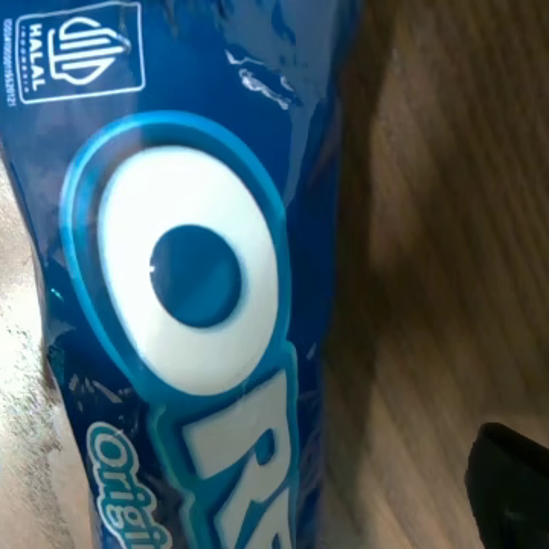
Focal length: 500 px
Query: Give the straight-line distance between the Oreo packet at (159, 101) and the tool tip.
[a] 0.9 inches [b] 1.8 inches [c] 2.7 inches [d] 1.3 inches
Result: [c]
